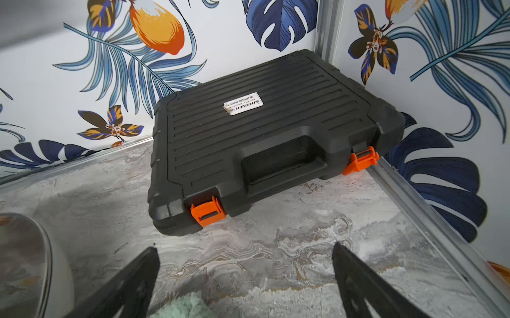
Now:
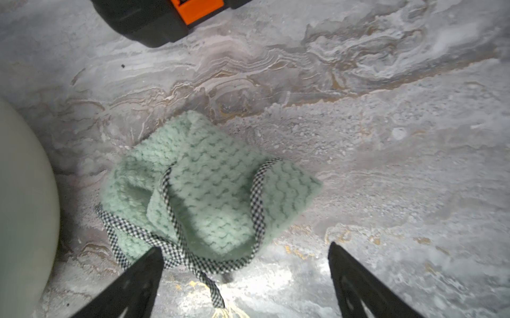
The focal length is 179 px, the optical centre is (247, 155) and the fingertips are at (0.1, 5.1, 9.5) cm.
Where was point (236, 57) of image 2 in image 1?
[231, 246]
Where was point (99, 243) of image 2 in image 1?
out of view
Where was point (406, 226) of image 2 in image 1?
out of view
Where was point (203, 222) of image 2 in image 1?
out of view
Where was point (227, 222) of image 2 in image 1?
out of view
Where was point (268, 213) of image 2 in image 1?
out of view
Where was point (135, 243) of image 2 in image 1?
out of view
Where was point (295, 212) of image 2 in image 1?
out of view
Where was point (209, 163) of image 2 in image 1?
out of view
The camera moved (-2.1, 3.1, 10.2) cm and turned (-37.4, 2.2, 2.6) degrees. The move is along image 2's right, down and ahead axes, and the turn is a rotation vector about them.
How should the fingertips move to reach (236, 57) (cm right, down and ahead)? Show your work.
In image 1: (231, 246)
Lens distortion: small, but non-square pixels can throw off triangulation
Depth ≈ 16.8 cm
Right of the camera ≈ -1.0 cm
Down from the camera ≈ -8.7 cm
Offset = (right, down, depth) − fingertips = (-1.0, -8.7, 16.8) − (0.1, 5.1, 9.5) = (-1.1, -13.8, 7.3) cm
If I closed now, would that point be between the fingertips? no
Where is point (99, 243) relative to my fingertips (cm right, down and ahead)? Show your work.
In image 1: out of view, so can't triangulate
Depth ≈ 18.3 cm
Right of the camera ≈ -15.1 cm
Down from the camera ≈ 8.5 cm
Offset = (right, down, depth) − fingertips = (-15.1, 8.5, 18.3) − (0.1, 5.1, 9.5) = (-15.2, 3.4, 8.8) cm
If I closed now, would that point be between the fingertips? no
